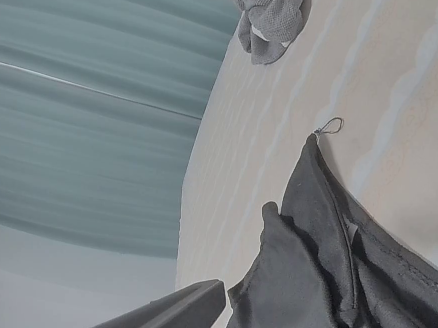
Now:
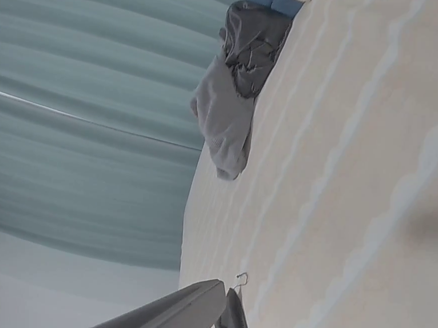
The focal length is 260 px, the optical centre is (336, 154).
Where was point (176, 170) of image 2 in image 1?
[177, 143]
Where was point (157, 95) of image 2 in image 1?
[158, 58]
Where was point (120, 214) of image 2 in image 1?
[114, 195]
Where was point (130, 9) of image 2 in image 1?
out of view
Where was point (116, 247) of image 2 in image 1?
[109, 233]
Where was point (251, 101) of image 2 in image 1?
out of view
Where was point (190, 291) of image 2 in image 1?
on the gripper
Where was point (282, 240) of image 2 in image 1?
out of view
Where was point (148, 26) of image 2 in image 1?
out of view
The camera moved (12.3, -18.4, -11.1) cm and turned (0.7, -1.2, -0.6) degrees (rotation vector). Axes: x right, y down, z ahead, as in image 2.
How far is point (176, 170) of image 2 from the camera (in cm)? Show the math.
In image 1: (177, 143)
Lens distortion: too large to triangulate
Estimated depth ≈ 176.2 cm
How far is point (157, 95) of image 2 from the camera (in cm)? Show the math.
In image 1: (158, 58)
Lens distortion: too large to triangulate
Estimated depth ≈ 142.4 cm
